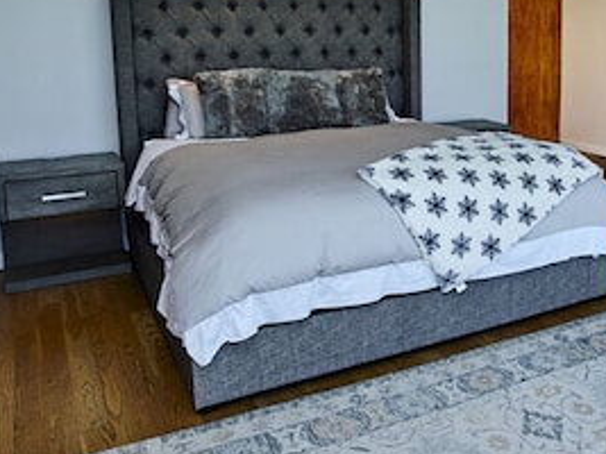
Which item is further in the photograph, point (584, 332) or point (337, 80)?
point (337, 80)

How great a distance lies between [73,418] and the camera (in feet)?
8.75

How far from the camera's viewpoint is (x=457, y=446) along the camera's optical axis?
221cm

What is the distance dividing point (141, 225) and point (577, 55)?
15.8 feet

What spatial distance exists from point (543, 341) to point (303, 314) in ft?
3.32

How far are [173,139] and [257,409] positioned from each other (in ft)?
6.34

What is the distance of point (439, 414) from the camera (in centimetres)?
239

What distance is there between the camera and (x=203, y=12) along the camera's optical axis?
416 centimetres

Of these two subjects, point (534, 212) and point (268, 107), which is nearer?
point (534, 212)

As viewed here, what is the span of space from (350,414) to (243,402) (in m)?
0.40

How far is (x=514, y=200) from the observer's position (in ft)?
8.99

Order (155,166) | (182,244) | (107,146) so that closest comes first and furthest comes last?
(182,244) < (155,166) < (107,146)

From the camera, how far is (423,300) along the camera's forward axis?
275 cm

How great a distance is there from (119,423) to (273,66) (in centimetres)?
245

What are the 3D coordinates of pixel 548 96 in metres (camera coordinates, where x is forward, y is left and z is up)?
(7.01, -2.61, 1.38)

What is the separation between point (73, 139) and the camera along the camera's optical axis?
4201 millimetres

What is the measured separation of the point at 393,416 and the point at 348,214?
70cm

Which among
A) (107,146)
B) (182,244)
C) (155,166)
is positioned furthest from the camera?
(107,146)

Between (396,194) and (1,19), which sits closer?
(396,194)

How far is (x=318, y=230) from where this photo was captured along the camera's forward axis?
251 centimetres

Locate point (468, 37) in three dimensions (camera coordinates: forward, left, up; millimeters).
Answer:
(4866, -1208, 1388)

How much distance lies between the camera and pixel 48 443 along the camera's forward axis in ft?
8.31

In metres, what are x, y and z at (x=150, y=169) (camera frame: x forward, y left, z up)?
(3.67, 0.72, 0.31)
